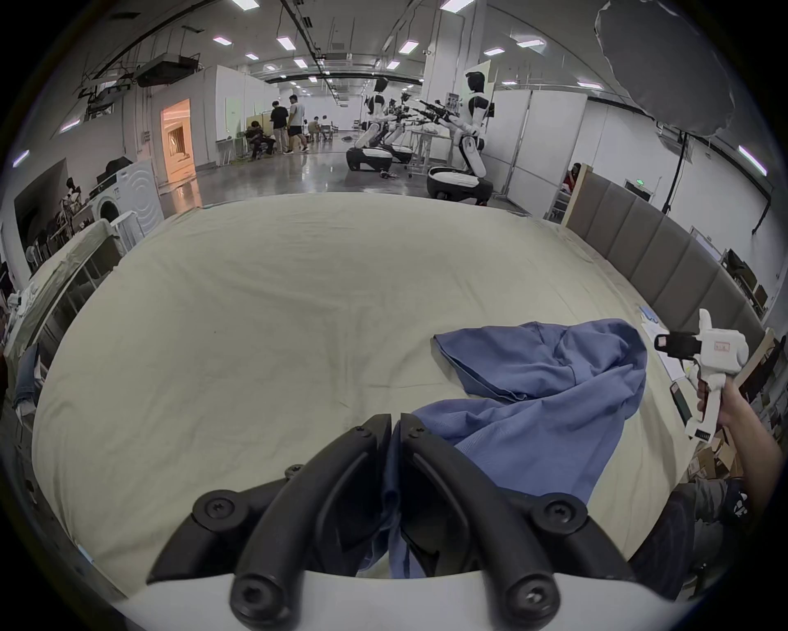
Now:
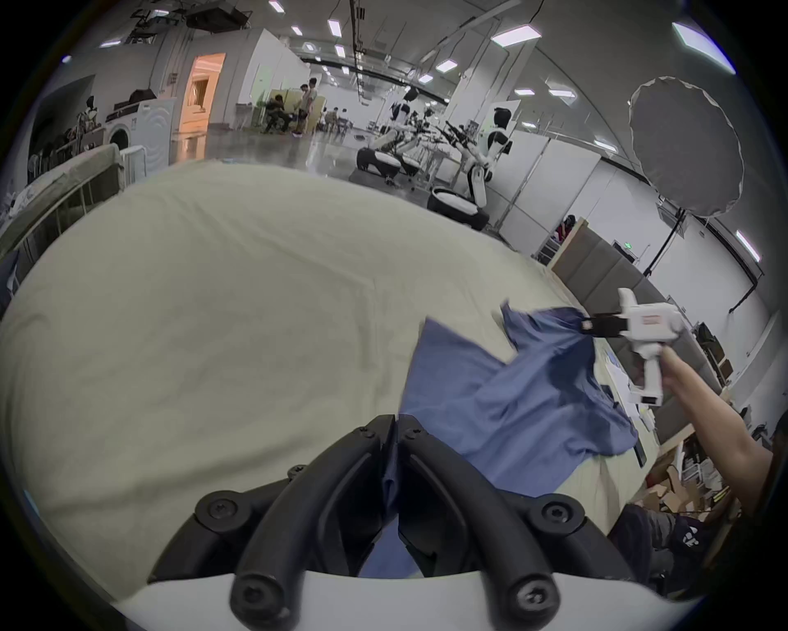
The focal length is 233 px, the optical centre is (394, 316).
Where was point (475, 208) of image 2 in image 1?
[476, 180]
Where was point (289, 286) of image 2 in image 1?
[261, 330]
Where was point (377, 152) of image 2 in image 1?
[365, 149]
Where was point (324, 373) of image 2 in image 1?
[295, 419]
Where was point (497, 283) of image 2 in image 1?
[502, 261]
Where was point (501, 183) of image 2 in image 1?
[497, 148]
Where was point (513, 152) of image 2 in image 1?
[499, 113]
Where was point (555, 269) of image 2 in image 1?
[570, 224]
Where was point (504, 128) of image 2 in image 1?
[481, 92]
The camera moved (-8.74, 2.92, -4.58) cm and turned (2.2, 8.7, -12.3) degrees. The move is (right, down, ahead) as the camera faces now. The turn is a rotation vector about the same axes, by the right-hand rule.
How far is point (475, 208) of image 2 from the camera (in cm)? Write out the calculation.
Same point in image 1: (476, 180)
Lens distortion: too large to triangulate
Estimated depth ≈ 234.3 cm
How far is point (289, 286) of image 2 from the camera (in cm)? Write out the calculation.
Same point in image 1: (261, 330)
Lens distortion: too large to triangulate
Estimated depth ≈ 32.2 cm
